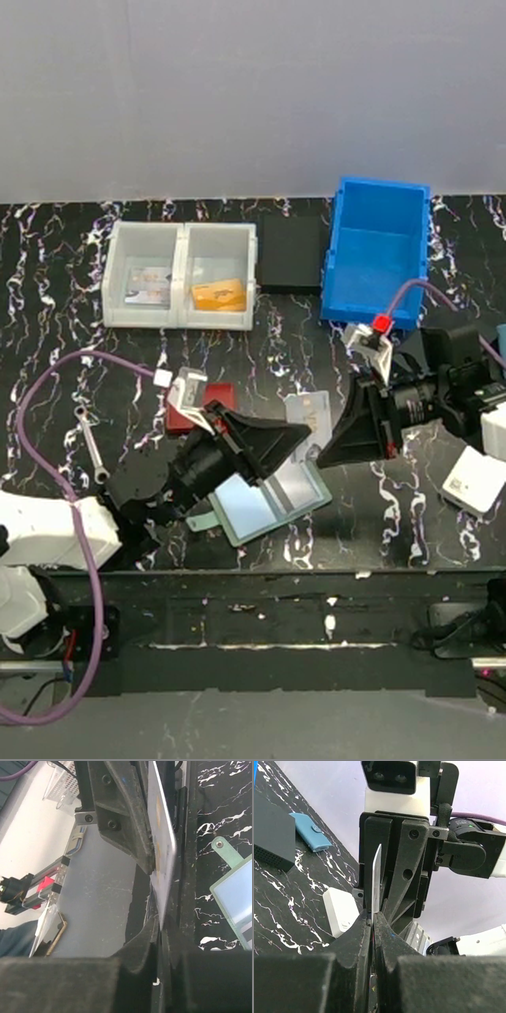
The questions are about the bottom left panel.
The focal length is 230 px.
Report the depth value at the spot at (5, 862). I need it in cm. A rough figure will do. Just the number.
221
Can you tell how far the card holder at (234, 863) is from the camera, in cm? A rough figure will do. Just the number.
30
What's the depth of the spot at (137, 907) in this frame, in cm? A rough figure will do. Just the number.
44
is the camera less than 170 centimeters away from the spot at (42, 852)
no
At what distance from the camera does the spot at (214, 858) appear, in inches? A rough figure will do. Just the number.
13
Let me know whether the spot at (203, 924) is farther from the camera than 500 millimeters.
no
